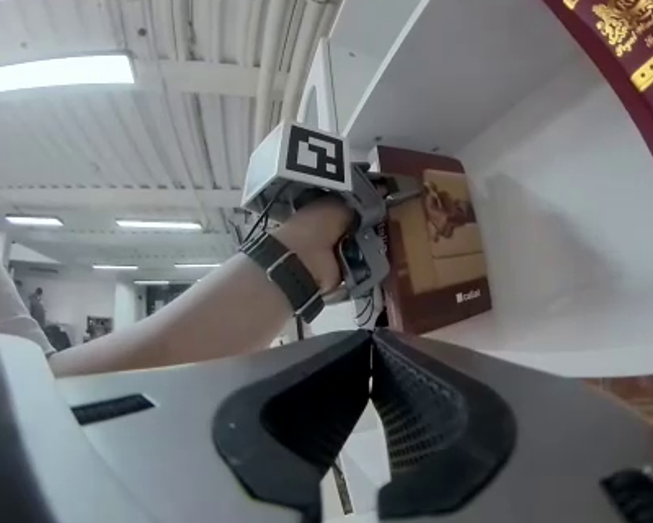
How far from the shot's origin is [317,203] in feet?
0.72

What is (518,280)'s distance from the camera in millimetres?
317

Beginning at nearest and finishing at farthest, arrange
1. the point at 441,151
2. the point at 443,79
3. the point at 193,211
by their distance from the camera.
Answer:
the point at 443,79 < the point at 441,151 < the point at 193,211

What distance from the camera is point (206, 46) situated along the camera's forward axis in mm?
1187

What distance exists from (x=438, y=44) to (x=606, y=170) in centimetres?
25.9

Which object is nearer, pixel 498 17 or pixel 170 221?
pixel 498 17

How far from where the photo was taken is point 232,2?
916mm

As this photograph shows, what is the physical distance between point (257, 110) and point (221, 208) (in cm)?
220.9

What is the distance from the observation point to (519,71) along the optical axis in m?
0.20

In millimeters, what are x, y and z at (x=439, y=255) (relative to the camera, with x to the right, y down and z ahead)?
(152, -4, 311)

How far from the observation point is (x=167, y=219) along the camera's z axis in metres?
3.37

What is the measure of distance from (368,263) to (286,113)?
151.5 cm

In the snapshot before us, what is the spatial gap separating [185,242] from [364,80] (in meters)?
4.03

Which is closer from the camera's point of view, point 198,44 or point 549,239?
point 549,239

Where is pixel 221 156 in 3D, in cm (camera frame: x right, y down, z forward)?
(-112.7, -103.8, 238.2)

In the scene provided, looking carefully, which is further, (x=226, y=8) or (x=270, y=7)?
(x=226, y=8)

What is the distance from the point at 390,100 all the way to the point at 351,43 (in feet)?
1.06

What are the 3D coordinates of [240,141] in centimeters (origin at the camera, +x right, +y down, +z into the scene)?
(-85.6, -110.1, 217.3)

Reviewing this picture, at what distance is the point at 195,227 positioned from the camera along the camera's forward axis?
351.0 cm

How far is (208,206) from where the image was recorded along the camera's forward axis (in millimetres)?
3239

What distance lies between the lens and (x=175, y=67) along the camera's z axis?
49.37 inches

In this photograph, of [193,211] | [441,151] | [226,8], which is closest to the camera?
[441,151]

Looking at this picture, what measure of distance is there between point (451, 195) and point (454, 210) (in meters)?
0.02
